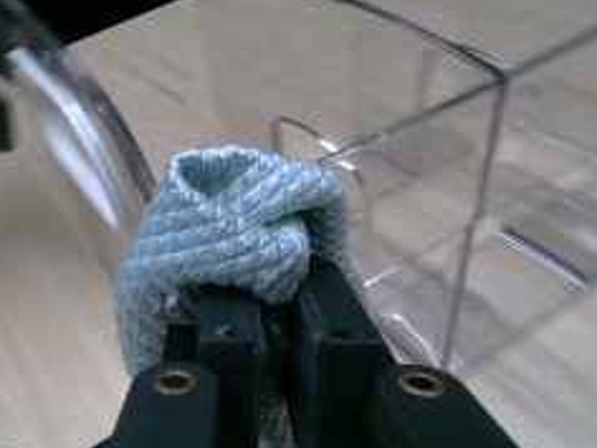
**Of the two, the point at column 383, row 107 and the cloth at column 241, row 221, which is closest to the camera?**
the cloth at column 241, row 221

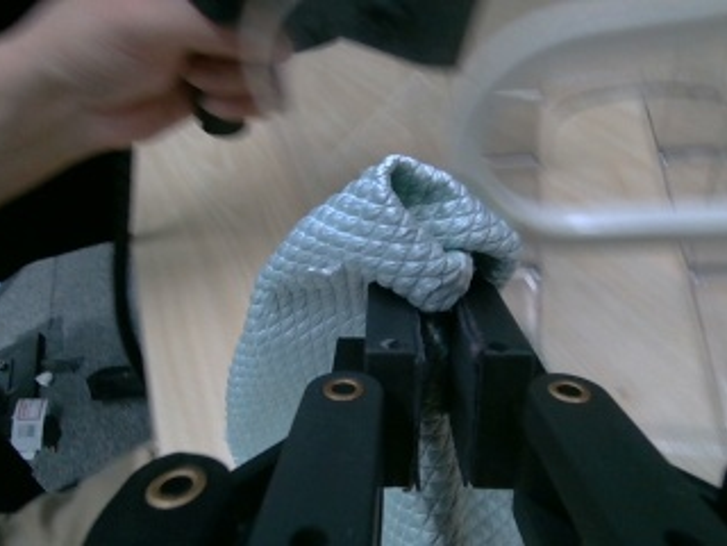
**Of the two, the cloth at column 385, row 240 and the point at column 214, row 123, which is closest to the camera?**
the cloth at column 385, row 240

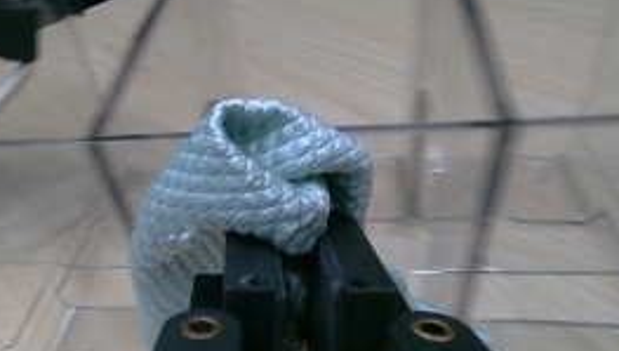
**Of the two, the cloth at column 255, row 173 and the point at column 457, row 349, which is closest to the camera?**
the point at column 457, row 349

